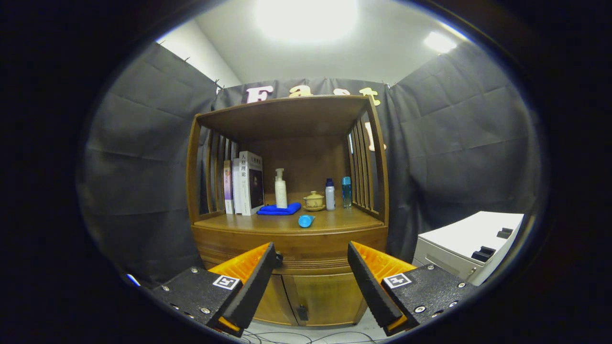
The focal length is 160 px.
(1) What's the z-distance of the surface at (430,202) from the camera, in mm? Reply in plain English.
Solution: Relative to the camera, the surface at (430,202) sits at a depth of 878 millimetres.
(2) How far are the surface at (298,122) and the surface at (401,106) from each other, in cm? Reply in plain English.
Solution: From the surface at (298,122) to the surface at (401,106) it is 118.0 centimetres.
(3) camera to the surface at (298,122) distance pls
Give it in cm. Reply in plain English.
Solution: The surface at (298,122) appears at a camera distance of 52.0 centimetres.
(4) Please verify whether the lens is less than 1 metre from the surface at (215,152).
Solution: yes
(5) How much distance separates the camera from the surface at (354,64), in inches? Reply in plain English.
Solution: The camera sees the surface at (354,64) at a depth of 69.5 inches.
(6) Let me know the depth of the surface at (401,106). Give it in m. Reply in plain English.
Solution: Seen from the camera, the surface at (401,106) lies at a depth of 1.112 metres.
